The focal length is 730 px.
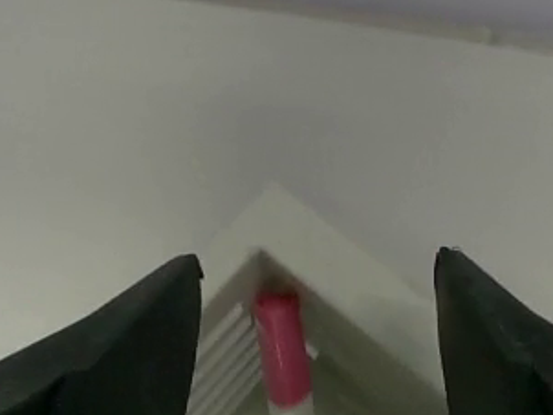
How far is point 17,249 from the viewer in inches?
13.40

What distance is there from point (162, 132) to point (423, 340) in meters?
0.220

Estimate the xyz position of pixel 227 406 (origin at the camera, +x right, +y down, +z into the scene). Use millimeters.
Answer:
(-15, 63, 234)

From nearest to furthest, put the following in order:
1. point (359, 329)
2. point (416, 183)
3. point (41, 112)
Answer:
point (359, 329)
point (416, 183)
point (41, 112)

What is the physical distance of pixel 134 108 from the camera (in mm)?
364

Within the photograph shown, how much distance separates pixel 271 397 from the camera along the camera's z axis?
19.5 cm

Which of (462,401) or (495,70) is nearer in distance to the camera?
(462,401)

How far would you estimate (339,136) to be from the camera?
34.0 cm

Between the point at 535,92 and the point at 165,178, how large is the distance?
180 mm

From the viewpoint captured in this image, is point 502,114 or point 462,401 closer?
point 462,401

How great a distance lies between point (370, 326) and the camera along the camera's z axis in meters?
0.171

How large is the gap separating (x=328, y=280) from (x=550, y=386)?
100mm

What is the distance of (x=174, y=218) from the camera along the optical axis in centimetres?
33.5

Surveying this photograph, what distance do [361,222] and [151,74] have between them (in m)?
0.136

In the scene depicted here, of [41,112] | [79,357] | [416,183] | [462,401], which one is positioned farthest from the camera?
[41,112]

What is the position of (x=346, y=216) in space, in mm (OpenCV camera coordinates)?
(32, 4, 322)

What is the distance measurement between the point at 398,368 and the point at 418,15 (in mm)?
232

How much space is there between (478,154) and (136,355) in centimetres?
25.0

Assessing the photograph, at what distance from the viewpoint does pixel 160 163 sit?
348mm

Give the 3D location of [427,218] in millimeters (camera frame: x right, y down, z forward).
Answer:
(67, 5, 315)

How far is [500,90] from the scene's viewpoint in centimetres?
33.7

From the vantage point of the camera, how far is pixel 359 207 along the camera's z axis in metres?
0.323
